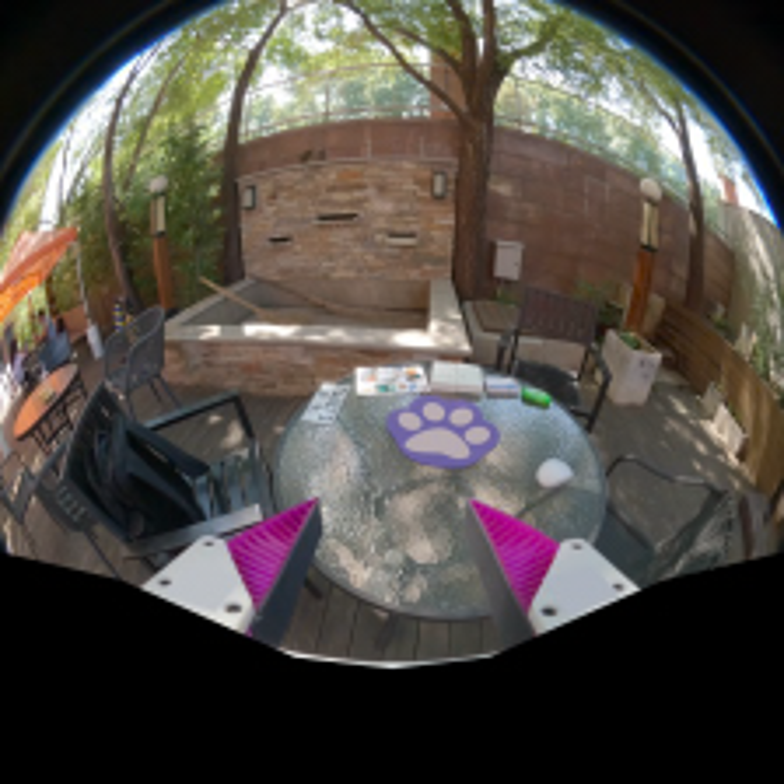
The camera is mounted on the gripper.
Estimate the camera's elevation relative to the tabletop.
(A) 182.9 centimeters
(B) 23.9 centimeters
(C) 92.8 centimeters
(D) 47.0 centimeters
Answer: (D)
